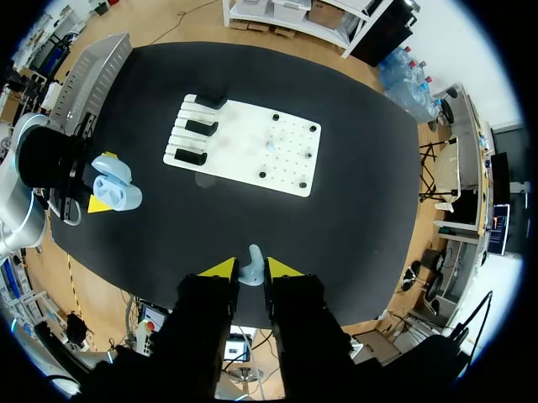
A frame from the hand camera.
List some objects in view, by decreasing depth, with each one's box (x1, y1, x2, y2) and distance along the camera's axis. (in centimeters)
white perforated board: [163, 95, 321, 197], 32.8 cm
black plastic clip: [175, 149, 208, 166], 30.0 cm
black plastic clip: [194, 95, 227, 110], 29.6 cm
black plastic clip: [185, 120, 219, 137], 29.6 cm

